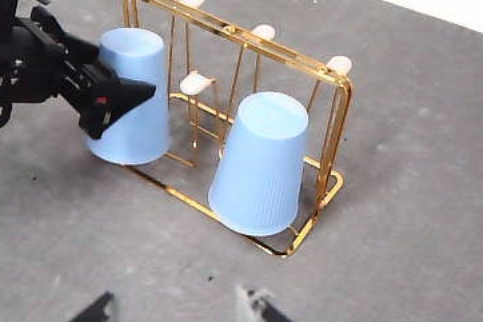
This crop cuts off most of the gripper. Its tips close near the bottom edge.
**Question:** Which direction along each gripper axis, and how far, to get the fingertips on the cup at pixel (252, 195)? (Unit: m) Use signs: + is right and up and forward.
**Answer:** (+0.054, -0.109, +0.340)

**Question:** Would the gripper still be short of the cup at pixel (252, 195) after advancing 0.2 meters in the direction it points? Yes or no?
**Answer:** yes

